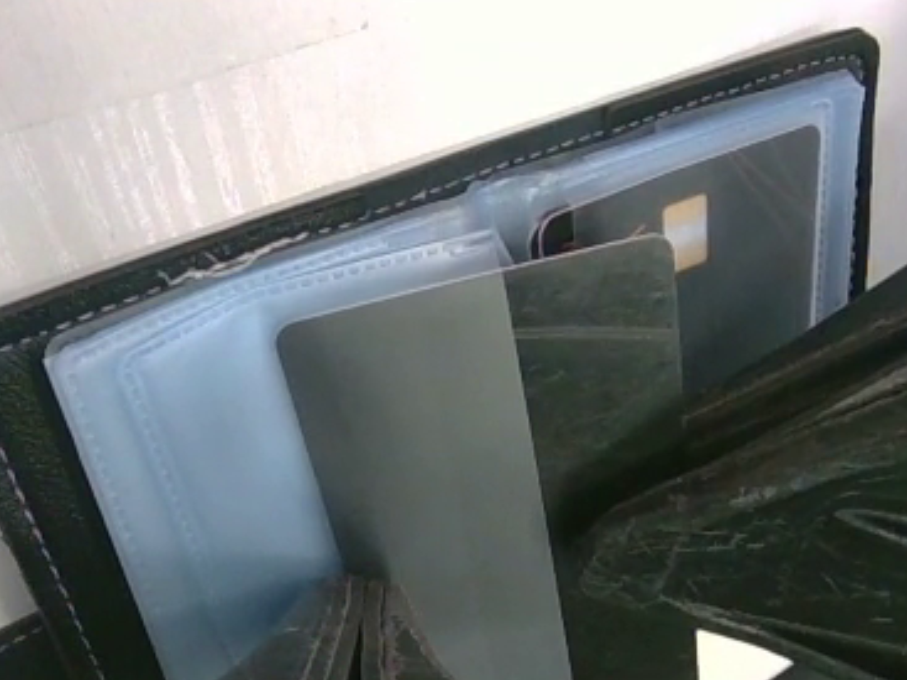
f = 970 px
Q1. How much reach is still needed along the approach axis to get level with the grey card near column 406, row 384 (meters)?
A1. About 0.016m.

